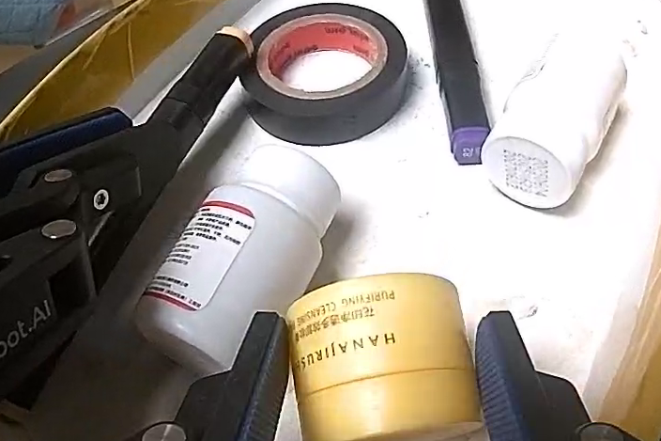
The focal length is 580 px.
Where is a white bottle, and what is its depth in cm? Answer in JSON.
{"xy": [556, 118], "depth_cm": 16.0}
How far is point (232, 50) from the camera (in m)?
0.186
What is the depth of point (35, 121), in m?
0.157
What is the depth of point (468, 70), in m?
0.193
